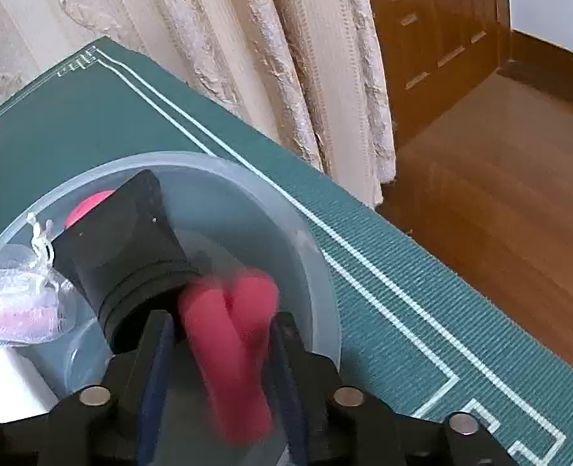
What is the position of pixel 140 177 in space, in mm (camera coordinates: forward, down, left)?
(187, -28, 73)

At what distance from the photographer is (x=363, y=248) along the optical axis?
0.635ft

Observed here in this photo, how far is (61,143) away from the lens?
1.096 ft

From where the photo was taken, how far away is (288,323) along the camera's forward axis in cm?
10.7

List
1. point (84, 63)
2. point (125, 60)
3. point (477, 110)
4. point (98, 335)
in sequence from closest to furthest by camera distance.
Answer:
point (98, 335) → point (125, 60) → point (84, 63) → point (477, 110)

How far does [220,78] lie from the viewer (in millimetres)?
644

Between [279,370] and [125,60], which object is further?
[125,60]

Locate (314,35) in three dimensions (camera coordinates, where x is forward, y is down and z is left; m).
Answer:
(0.610, -0.333, -0.058)

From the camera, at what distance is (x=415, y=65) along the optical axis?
109.3cm

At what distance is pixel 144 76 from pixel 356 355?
35.2 centimetres

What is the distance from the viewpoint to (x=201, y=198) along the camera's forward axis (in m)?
0.20

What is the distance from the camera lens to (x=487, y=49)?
1277mm

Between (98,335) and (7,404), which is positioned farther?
(98,335)

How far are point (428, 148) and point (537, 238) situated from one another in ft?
1.52

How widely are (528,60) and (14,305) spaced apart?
184.5 centimetres

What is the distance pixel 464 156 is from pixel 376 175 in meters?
0.42

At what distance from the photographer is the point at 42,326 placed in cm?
14.8

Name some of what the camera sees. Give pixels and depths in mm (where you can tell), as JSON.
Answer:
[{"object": "wooden floor", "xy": [566, 234]}, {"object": "bowl", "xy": [319, 273], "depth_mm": 145}]
